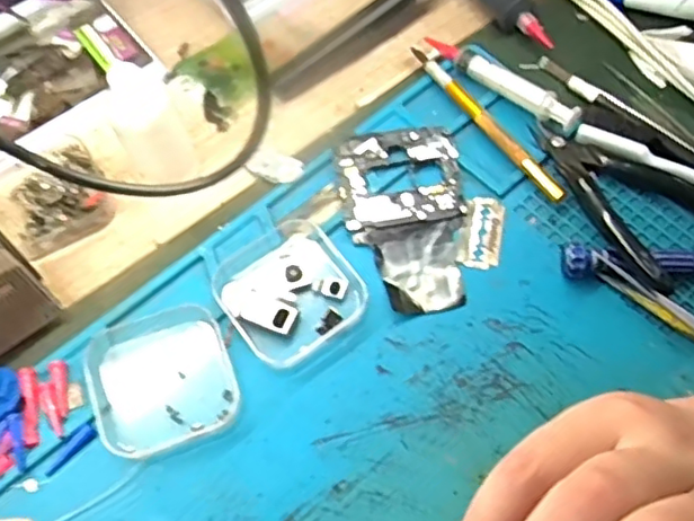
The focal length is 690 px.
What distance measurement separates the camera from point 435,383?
0.328m

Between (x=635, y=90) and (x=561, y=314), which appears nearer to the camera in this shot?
(x=561, y=314)

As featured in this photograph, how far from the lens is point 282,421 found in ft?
1.060

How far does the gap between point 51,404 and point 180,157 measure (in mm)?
146

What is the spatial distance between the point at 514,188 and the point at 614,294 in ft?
0.258

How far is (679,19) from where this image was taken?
0.418 m

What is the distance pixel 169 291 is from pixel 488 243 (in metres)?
0.166

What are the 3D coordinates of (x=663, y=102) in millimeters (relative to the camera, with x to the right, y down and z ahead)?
(184, -92, 395)

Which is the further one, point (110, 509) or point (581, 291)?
point (581, 291)

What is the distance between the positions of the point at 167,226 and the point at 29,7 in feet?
0.620

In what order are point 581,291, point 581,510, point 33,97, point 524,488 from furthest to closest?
1. point 33,97
2. point 581,291
3. point 524,488
4. point 581,510

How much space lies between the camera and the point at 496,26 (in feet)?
1.406

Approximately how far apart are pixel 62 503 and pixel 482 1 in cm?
36.8

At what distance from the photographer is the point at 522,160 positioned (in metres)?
0.372

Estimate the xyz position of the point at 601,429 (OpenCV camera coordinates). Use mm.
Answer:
(69, 46, 183)

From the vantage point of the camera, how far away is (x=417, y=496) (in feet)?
1.001

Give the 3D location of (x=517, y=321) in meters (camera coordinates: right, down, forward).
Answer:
(0.085, 0.031, 0.338)

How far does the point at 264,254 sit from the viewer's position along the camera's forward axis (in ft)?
1.190

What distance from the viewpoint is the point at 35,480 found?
318 mm

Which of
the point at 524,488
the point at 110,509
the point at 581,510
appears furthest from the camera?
the point at 110,509

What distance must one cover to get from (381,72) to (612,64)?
5.50 inches

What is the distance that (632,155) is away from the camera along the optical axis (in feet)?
1.206

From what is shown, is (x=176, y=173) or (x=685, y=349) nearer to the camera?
(x=685, y=349)
